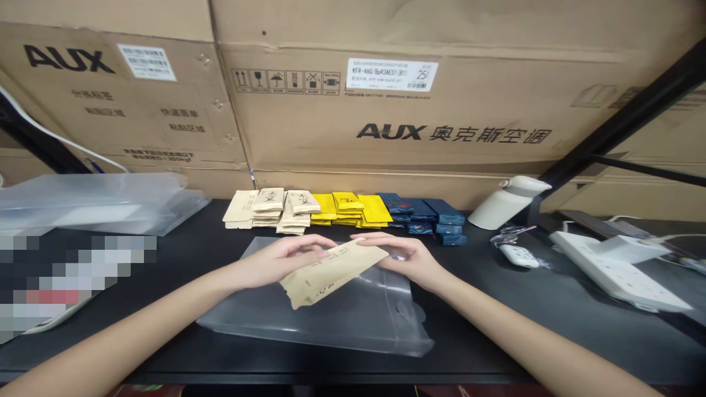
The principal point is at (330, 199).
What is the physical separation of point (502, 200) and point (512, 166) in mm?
113

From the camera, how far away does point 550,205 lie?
1.756ft

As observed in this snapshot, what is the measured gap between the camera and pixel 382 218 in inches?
14.46

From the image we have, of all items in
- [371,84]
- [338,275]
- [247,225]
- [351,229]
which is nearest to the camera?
[338,275]

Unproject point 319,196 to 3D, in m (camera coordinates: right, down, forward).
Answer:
(-0.027, -0.009, 0.442)

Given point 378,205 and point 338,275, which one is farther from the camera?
point 378,205

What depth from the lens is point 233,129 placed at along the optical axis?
0.350m

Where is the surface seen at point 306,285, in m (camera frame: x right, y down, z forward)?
(-0.025, 0.120, 0.184)

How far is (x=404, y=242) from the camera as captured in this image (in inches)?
9.76

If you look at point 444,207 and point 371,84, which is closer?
point 371,84

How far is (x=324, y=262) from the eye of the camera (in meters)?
0.221

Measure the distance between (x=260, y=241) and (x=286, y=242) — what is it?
99 mm

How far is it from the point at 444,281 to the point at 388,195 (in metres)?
0.283

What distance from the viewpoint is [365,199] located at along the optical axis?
16.23 inches

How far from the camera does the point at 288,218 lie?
1.141 ft

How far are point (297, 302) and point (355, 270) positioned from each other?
75 millimetres

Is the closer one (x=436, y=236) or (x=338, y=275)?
(x=338, y=275)

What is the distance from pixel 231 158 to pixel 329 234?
1.059 ft

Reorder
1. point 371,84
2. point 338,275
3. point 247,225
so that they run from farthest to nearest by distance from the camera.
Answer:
1. point 247,225
2. point 371,84
3. point 338,275

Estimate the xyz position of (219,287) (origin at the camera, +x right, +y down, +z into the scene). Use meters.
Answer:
(-0.111, 0.116, 0.174)

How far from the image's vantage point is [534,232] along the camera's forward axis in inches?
18.13

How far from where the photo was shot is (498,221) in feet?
1.401

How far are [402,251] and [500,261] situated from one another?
28.4 centimetres
